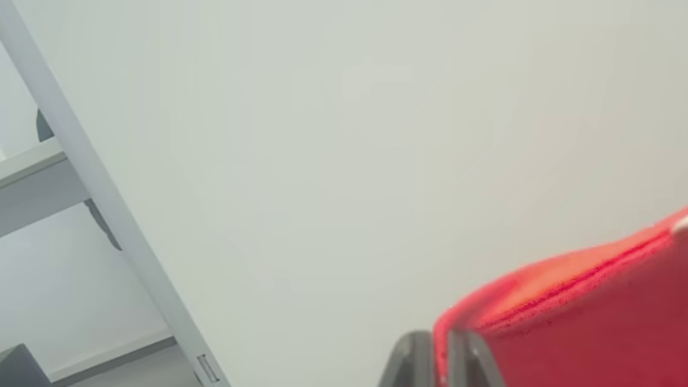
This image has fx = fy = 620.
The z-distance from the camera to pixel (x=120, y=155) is 23 inches.
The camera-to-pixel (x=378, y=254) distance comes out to 23 inches.
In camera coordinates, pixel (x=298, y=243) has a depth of 24 inches.
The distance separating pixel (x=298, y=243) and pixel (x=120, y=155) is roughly 7 inches.
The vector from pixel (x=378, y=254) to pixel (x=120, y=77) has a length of 10 inches.
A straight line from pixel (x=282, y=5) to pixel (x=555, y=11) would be 9 inches long.
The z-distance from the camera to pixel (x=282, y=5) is 21 inches.
